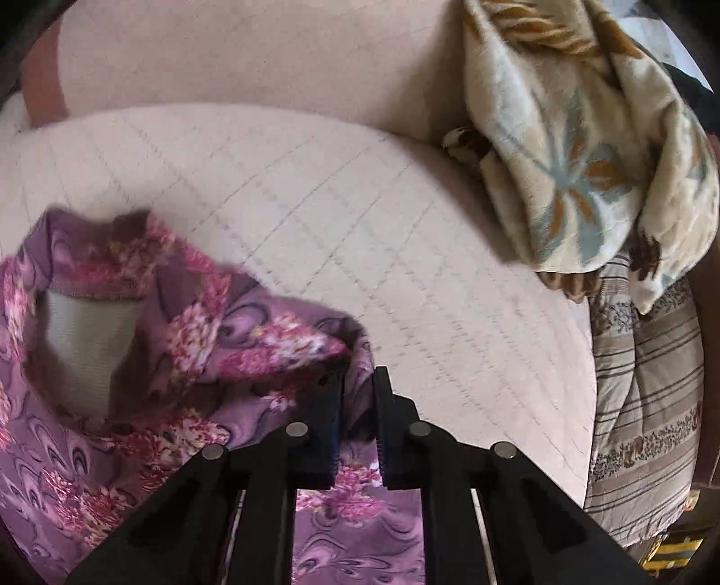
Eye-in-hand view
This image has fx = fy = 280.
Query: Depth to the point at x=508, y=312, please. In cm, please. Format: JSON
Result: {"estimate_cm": 19.4}
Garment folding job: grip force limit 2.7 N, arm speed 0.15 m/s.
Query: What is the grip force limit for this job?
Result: 2.7 N
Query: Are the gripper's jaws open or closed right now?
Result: Nearly closed
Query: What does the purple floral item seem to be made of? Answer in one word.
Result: Fabric
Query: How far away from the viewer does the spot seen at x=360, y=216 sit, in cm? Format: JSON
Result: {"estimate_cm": 15.6}
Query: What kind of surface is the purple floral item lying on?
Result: It is lying on a pale pink, padded surface with a diamond stitching pattern.
